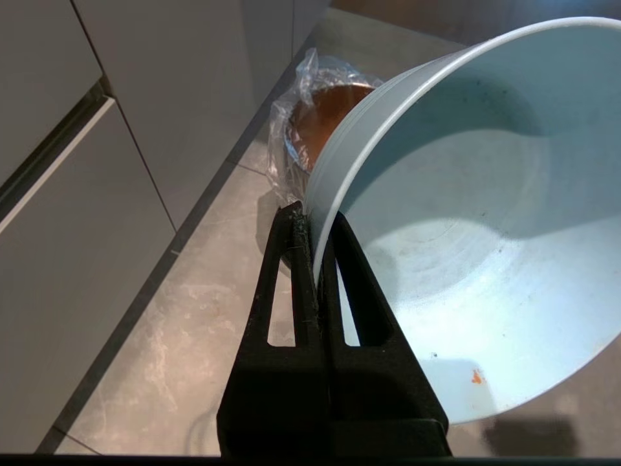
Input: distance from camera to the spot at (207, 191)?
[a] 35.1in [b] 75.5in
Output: [a] 35.1in
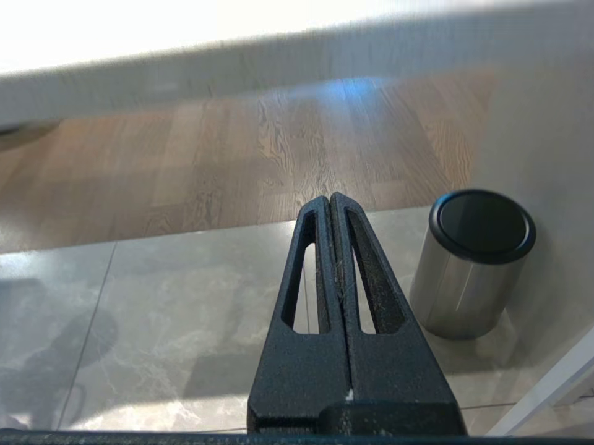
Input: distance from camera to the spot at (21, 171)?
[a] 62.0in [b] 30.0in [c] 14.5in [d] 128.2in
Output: [a] 62.0in
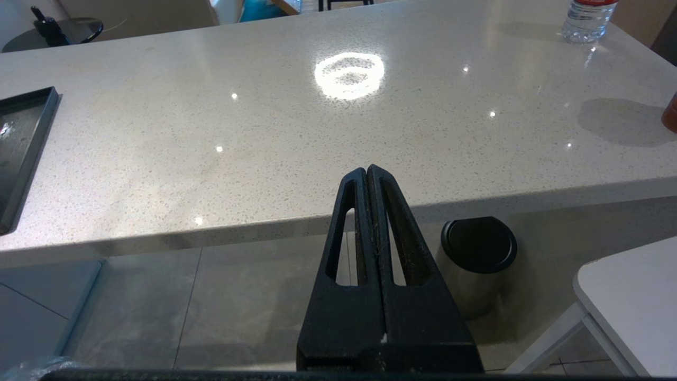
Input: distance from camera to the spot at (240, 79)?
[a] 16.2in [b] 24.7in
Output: [b] 24.7in
